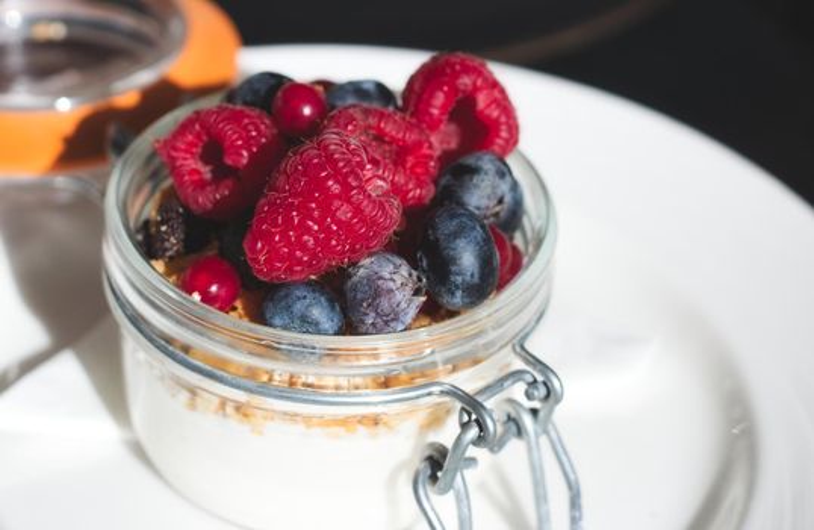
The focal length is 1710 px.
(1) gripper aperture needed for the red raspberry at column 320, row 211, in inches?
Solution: 0.7 inches.
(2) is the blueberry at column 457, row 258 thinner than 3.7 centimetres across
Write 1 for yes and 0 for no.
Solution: 1
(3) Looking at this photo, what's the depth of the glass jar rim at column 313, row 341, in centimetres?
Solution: 25.4 centimetres.
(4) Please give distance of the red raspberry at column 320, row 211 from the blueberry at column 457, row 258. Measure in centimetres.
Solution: 2.2 centimetres.
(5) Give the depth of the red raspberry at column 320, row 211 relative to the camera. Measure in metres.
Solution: 0.250 metres.
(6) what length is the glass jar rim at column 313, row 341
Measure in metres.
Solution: 0.067 metres.
